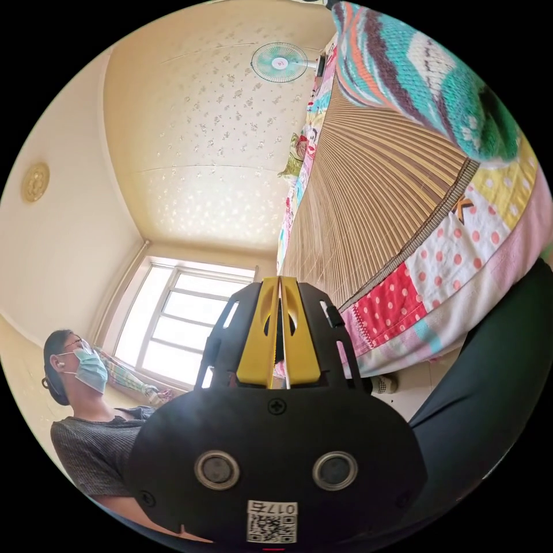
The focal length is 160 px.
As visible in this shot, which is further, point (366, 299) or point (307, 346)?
point (366, 299)

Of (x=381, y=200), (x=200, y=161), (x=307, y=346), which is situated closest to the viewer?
(x=307, y=346)

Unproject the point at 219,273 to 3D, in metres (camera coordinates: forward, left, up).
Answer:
(2.310, 0.831, 0.123)

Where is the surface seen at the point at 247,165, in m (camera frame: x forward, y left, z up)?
(1.279, 0.266, 1.093)

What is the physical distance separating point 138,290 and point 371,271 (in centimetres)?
296.3

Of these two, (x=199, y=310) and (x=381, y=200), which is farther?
(x=199, y=310)

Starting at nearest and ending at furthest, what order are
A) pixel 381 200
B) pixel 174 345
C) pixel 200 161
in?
pixel 381 200
pixel 200 161
pixel 174 345

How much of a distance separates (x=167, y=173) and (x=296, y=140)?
1.42 m

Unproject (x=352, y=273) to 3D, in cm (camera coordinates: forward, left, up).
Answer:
(24.1, -12.4, 1.3)

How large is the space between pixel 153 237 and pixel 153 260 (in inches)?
15.49

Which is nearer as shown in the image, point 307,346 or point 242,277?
point 307,346

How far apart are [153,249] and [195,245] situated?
806mm

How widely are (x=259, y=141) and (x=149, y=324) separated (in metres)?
2.49

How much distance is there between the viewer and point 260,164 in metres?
1.26

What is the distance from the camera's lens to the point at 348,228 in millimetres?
278

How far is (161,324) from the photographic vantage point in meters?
1.80

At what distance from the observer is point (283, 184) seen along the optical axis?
1420mm

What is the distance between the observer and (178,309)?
196.3 centimetres

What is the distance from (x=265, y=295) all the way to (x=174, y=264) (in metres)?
2.70

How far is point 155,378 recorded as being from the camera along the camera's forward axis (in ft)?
4.49

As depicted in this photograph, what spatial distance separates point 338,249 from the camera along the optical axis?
0.31 m

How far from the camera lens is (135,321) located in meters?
1.75

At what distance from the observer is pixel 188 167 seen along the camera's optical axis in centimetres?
127.7
